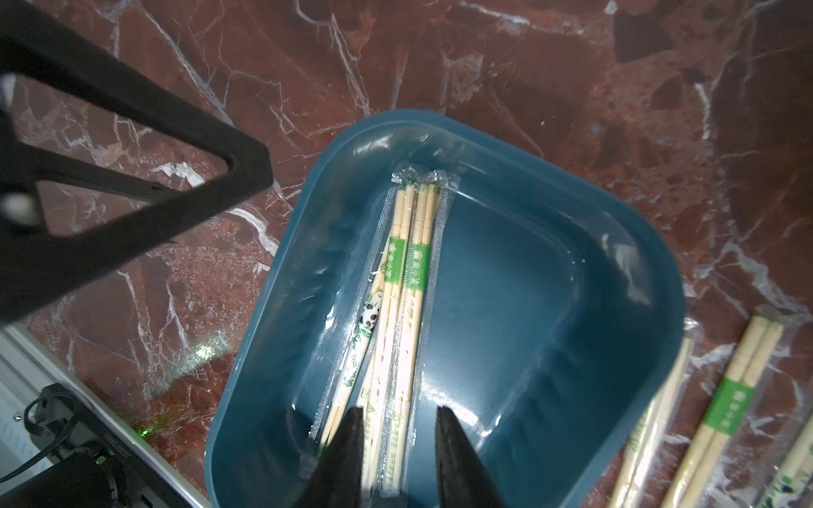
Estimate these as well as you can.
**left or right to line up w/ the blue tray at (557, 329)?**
right

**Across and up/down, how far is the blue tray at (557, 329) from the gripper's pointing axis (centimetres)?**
right by 9.4 centimetres, down by 2.6 centimetres

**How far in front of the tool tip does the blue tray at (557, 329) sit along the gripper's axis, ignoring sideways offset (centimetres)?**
7.3 centimetres

